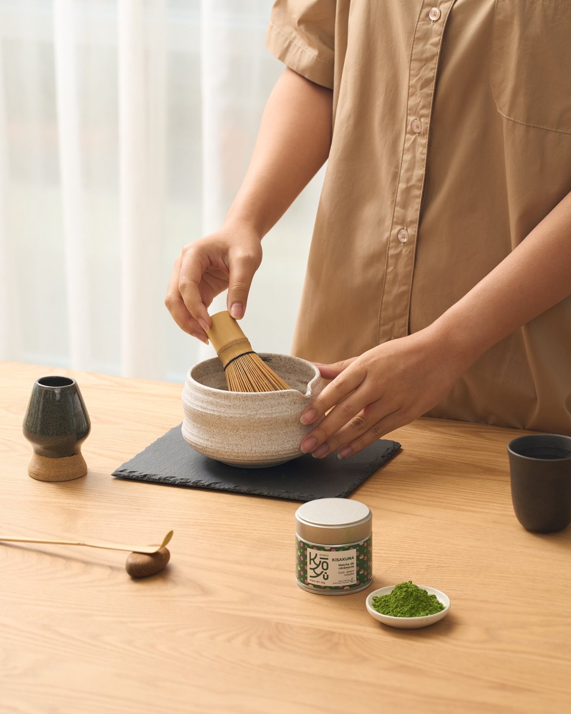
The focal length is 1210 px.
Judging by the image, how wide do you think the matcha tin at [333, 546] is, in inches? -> 2.3
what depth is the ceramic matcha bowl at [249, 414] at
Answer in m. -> 1.077
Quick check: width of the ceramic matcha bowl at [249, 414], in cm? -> 12.5
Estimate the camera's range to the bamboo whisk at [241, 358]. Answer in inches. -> 44.7
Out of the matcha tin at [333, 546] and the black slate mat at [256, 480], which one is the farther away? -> black slate mat
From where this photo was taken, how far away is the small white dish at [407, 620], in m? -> 0.879
